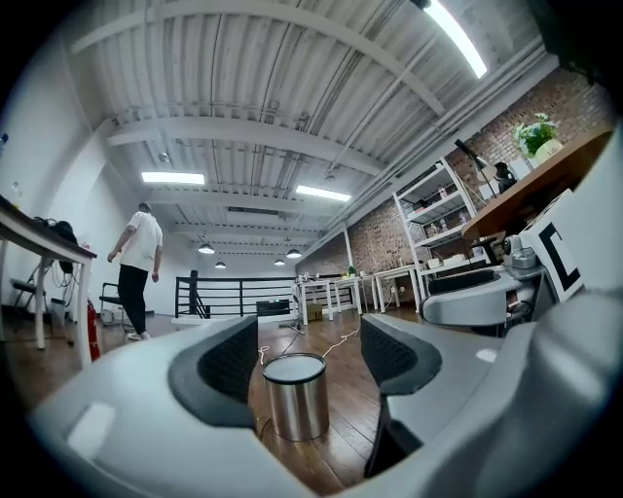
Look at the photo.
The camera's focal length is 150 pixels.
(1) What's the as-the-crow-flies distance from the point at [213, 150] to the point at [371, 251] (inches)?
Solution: roughly 160.1 in
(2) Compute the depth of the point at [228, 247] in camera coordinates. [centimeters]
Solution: Estimated at 594.5 cm.
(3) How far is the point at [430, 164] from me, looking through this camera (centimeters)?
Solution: It's 215.0 cm away.
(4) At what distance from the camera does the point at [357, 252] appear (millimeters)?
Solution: That's 4046 mm.
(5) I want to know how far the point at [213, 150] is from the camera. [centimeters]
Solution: It's about 207.8 cm away.
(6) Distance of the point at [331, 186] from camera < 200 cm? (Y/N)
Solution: N
